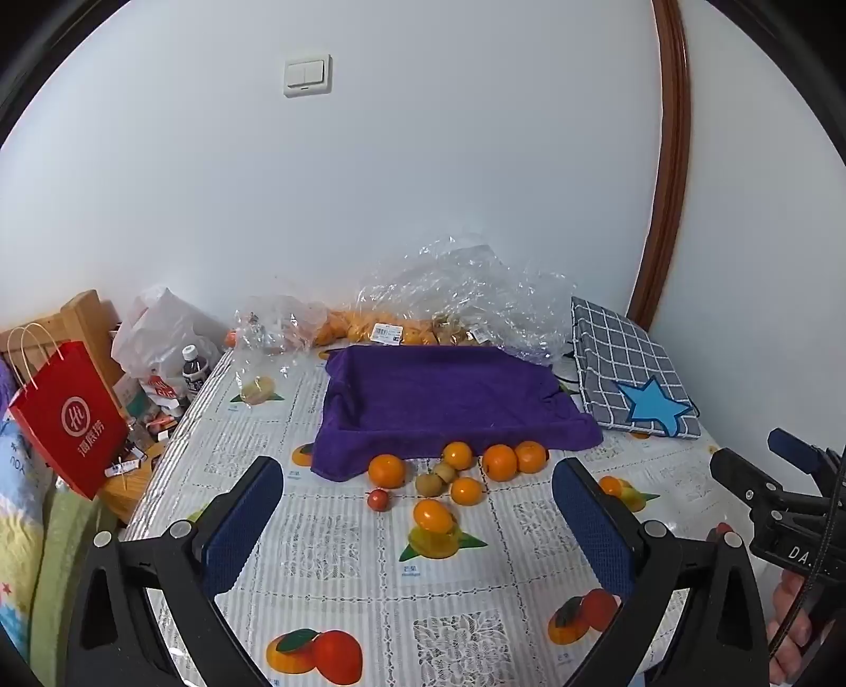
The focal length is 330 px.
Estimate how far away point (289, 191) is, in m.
0.534
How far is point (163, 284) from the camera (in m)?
0.593
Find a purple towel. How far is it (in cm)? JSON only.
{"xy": [403, 401], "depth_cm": 47.2}
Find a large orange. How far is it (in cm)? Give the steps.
Location: (500, 458)
Edge pixels: (481, 462), (517, 462)
Size in the image = 517 − 481 = 36 px
Actual size ≈ 4.1 cm
Distance = focal length × actual size / size in the image = 330 × 4.1 / 36 = 37.6 cm
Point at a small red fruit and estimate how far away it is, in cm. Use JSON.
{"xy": [377, 499], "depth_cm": 31.4}
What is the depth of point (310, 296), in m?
0.665
